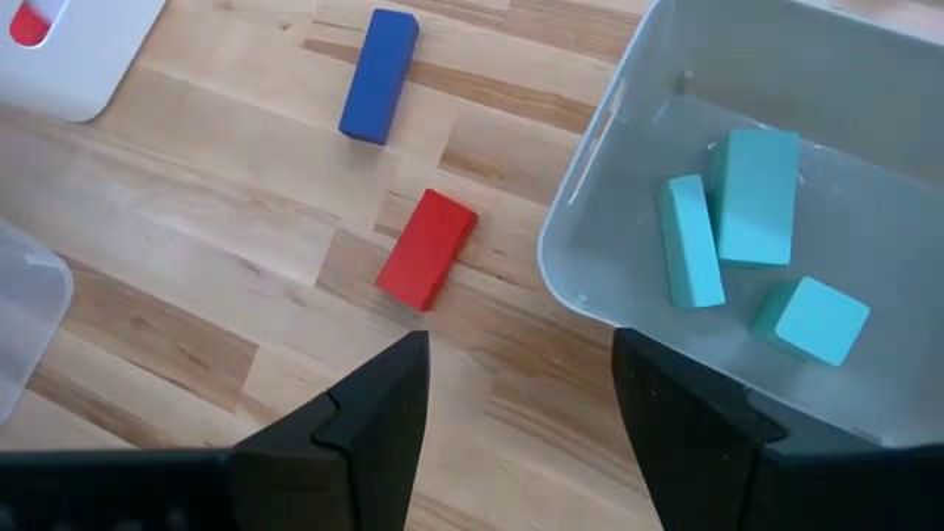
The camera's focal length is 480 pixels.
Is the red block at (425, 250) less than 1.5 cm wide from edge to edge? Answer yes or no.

No.

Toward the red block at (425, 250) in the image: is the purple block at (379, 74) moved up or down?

Down.

